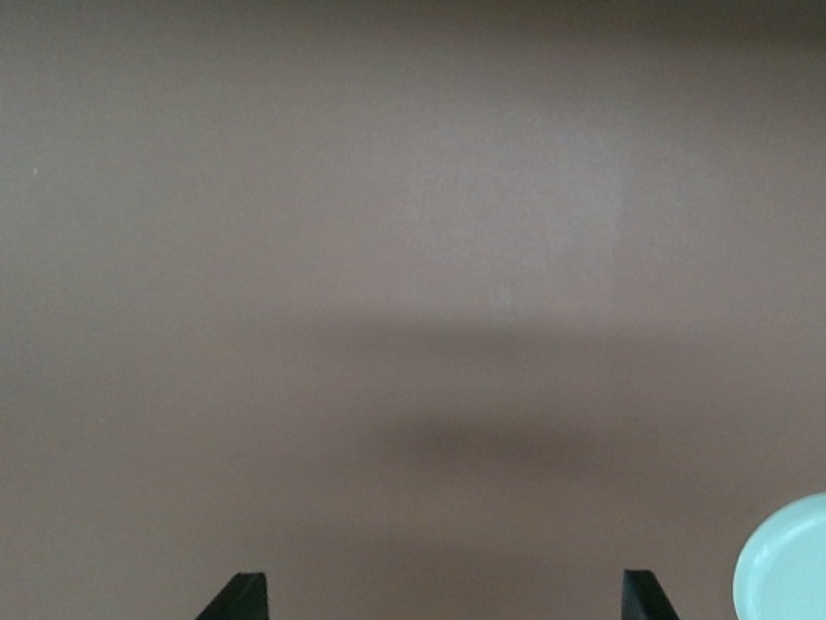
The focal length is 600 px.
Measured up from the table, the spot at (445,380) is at 0 centimetres.
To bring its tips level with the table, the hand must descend 37 centimetres.
